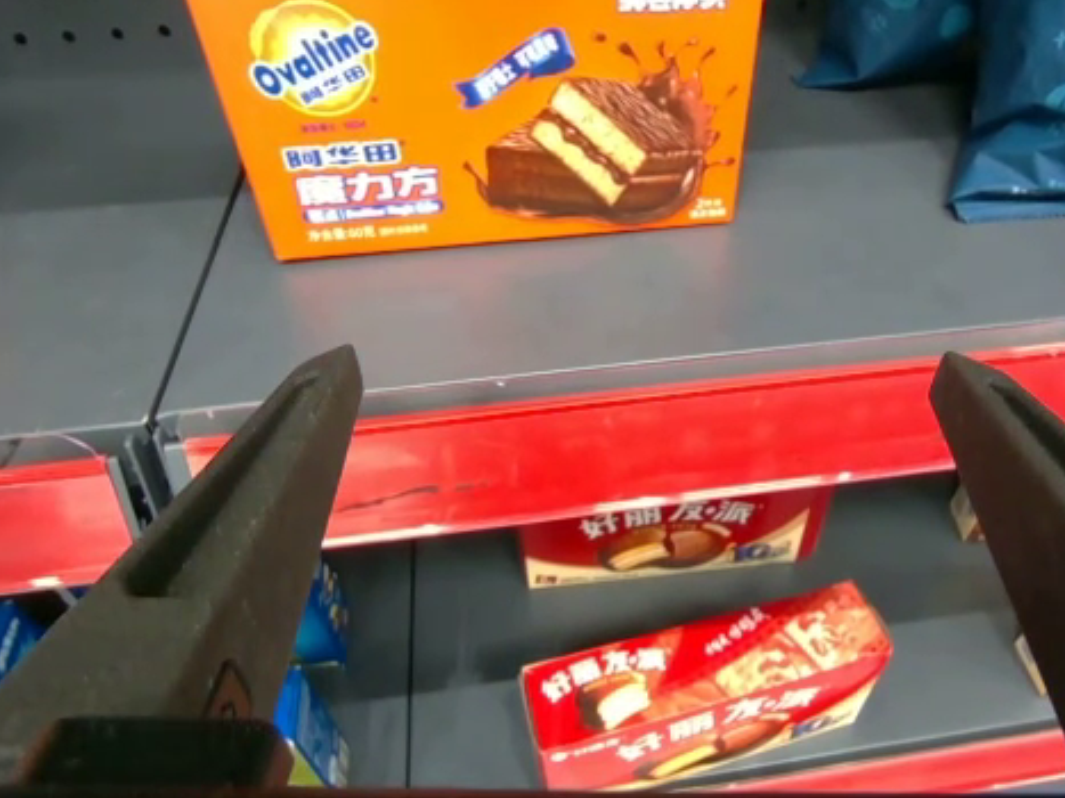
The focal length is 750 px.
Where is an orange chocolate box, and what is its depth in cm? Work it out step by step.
Pixel: (655, 705)
Opposite edges: (536, 740), (891, 647)
Apparent span = √((891 − 536)² + (740 − 647)²) = 367 px
Real span ≈ 24.4 cm
Distance from the camera = focal length × real span ÷ apparent span = 750 × 24.4 ÷ 367 = 49.9 cm
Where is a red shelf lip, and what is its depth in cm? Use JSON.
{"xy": [468, 468], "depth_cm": 23.6}
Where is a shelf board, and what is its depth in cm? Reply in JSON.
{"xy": [954, 696], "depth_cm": 58.9}
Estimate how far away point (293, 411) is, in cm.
10.7
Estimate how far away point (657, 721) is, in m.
0.47
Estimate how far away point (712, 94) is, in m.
0.28
